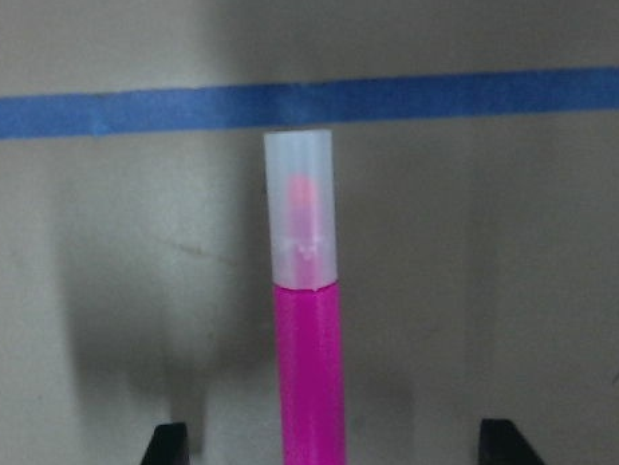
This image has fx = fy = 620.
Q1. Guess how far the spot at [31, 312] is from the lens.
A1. around 0.160 metres

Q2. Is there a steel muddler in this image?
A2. no

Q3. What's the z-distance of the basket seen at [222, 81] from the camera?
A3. no basket in this image

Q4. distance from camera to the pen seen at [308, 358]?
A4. around 0.150 metres

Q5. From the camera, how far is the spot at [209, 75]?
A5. around 0.148 metres

